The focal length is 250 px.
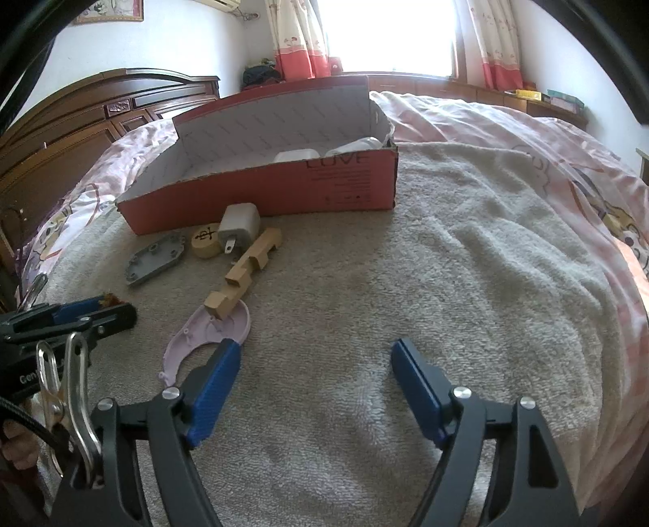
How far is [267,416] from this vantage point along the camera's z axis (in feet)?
0.339

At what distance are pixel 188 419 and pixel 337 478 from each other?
0.067 meters

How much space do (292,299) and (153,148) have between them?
76.0cm

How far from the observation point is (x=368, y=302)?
0.135 meters

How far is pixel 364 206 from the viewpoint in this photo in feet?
0.609

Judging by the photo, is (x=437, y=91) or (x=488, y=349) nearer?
(x=488, y=349)

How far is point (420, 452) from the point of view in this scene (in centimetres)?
8.0

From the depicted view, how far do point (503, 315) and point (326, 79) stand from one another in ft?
0.963

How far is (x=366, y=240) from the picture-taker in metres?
0.167

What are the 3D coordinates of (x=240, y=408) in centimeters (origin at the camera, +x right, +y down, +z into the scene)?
(-3.6, 6.5, 10.7)

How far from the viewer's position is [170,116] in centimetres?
106.2

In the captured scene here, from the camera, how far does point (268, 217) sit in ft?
0.658

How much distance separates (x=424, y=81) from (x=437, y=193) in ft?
7.736

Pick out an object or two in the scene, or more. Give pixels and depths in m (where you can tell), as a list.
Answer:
- red box (284,191): 0.178 m
- dark wooden headboard (81,122)
- pink patterned sheet (568,154)

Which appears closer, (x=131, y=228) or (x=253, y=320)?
(x=253, y=320)

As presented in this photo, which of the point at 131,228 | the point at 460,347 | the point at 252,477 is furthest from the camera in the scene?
the point at 131,228

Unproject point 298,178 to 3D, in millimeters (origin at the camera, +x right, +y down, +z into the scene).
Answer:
(-11, -71, 168)

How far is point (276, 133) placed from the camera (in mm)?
291
